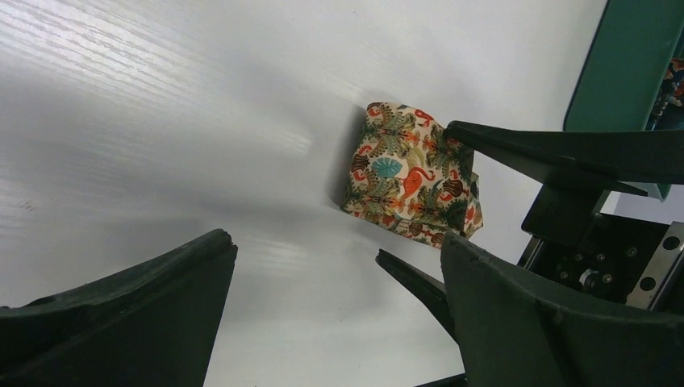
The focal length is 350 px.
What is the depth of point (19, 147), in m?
0.130
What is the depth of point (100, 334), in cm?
7.0
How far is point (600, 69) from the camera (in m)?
0.418
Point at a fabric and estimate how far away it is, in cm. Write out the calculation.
Location: (411, 185)
Endpoints: (403, 235), (438, 124)
Apparent size = √((438 − 403)² + (235 − 124)²) = 116 px
Actual size ≈ 7.5 cm
Distance = focal length × actual size / apparent size = 350 × 7.5 / 116 = 22.6 cm
